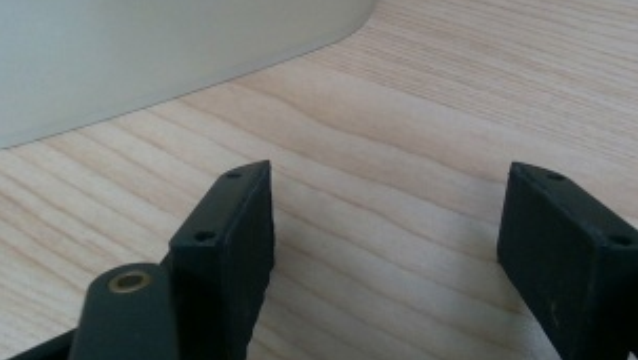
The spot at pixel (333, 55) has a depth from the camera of 142 millimeters.
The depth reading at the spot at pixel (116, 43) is 114 millimeters.
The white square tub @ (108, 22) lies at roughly 108 millimeters from the camera.
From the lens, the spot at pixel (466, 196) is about 115 millimeters away.
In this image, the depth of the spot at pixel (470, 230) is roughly 110 millimeters.
